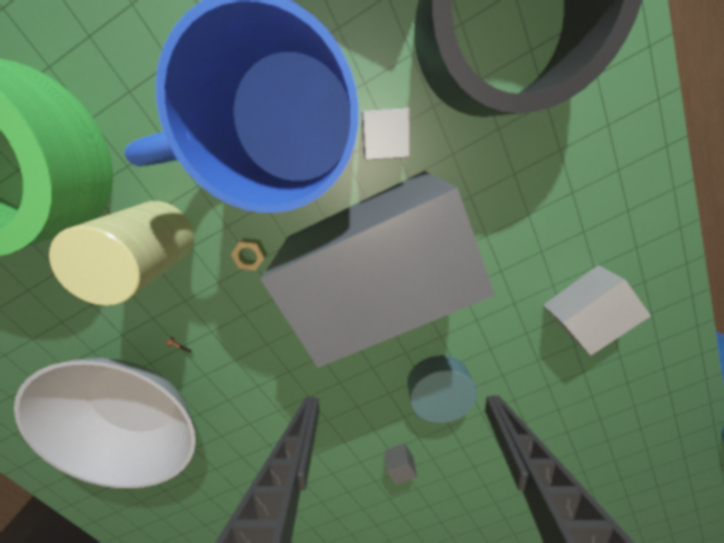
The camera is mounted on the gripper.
What's the z-distance of the nut at x=243, y=259 from the camera?
Approximately 23.4 cm.
closest to cam between the block at x=378, y=269 and the cylinder at x=441, y=389?
Going with the block.
closest to cam between the mug at x=253, y=103 and point x=250, y=388?
Pretty sure it's the mug at x=253, y=103.
the depth at point x=187, y=474?
It's about 32.1 cm away.
Please estimate how far point x=525, y=417 lies from the block at x=378, y=269.
Roughly 23.9 cm in a straight line.
How far from the cylinder at x=441, y=389 is point x=250, y=388?
About 15.8 cm apart.
How far off is point x=283, y=259 from whoever took this picture?
Roughly 17.9 cm.
